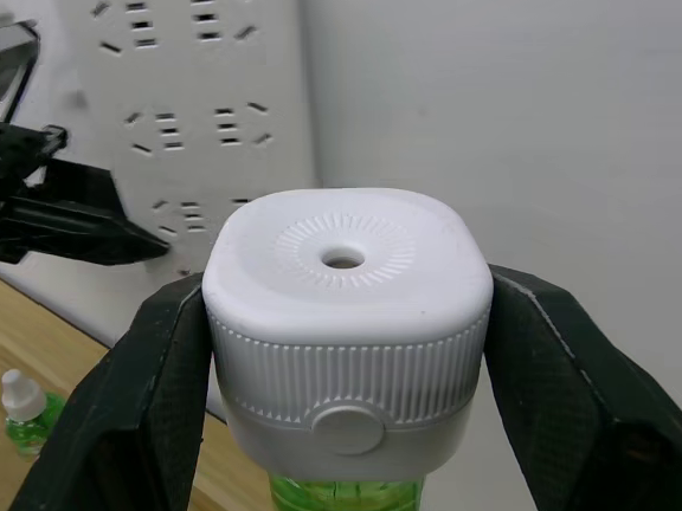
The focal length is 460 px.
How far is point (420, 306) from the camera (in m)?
0.08
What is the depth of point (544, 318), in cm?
7.0
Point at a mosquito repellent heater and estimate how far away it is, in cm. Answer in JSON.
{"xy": [345, 308], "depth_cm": 7.6}
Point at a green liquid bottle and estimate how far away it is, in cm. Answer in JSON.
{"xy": [340, 498], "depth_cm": 9.3}
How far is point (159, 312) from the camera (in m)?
0.08
